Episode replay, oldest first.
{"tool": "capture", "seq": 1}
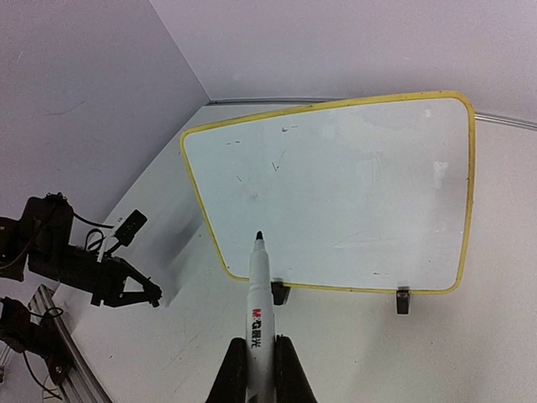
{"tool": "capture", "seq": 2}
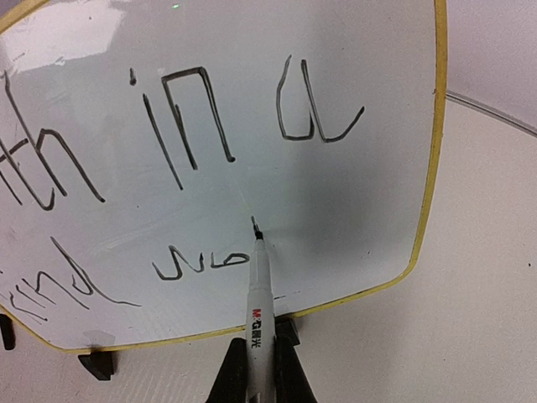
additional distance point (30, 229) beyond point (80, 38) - 3.9 centimetres
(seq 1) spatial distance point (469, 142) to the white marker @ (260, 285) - 20.8 centimetres
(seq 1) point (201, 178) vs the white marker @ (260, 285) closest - The white marker @ (260, 285)
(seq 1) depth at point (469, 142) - 19.2 centimetres
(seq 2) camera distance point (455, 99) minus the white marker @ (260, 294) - 21.9 centimetres
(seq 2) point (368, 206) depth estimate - 13.7 centimetres
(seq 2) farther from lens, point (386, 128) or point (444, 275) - Point (444, 275)
